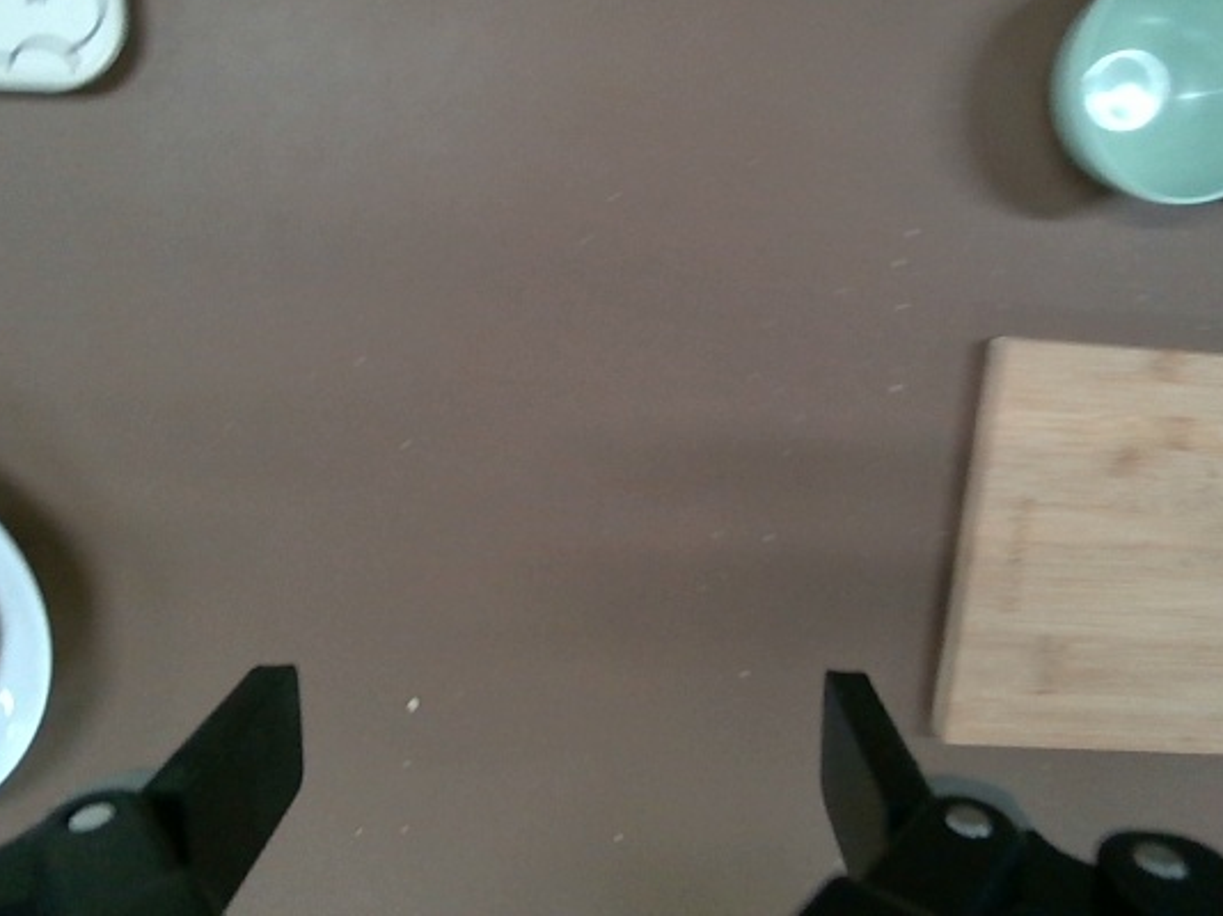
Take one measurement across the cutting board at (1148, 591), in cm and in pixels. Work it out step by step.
Real size ≈ 23.6 cm
Edge pixels: (1137, 749), (1167, 352)
Apparent size = √((1167 - 1137)² + (749 - 352)²) = 398 px
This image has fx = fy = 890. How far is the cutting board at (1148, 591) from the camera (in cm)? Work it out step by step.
Depth = focal length × real size / apparent size = 890 × 23.6 / 398 = 52.8 cm
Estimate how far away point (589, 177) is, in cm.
45.7
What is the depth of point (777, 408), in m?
0.484
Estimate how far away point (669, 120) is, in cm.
45.5
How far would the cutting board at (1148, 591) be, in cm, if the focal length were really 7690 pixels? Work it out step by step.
Depth = focal length × real size / apparent size = 7690 × 23.6 / 398 = 456.0 cm
